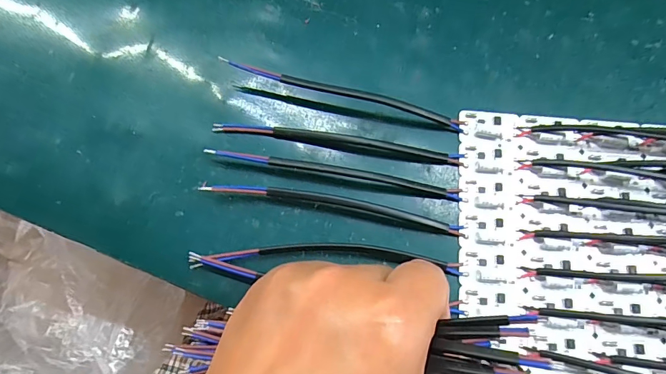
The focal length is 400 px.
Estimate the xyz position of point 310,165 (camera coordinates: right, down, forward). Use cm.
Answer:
(-1.3, -1.2, 22.2)

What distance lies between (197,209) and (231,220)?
20mm

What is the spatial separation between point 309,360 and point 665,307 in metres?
0.198

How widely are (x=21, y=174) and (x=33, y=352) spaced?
289mm

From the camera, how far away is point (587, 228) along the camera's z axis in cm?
21.6

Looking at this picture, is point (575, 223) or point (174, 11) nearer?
point (575, 223)

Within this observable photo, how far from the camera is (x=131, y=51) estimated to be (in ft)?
0.775

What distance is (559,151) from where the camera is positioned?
0.226 metres

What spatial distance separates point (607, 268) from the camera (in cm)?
21.1

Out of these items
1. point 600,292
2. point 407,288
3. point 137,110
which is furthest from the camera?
point 137,110

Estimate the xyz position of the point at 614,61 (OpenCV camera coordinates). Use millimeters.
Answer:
(171, -76, 242)

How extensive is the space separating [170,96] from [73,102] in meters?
0.056

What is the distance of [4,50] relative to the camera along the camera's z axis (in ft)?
0.775

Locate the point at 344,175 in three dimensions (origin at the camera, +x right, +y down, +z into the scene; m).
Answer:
(0.007, -0.007, 0.221)

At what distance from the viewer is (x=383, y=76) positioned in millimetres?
233

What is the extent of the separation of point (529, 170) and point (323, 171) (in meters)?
0.115

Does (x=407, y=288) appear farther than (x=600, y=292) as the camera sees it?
No

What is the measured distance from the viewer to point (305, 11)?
0.245 meters

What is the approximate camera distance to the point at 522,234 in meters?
0.214

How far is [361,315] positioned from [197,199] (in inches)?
5.03

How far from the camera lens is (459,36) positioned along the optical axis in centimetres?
24.3

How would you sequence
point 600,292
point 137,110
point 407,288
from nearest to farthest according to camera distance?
point 407,288 → point 600,292 → point 137,110

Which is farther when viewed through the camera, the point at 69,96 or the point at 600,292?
the point at 69,96
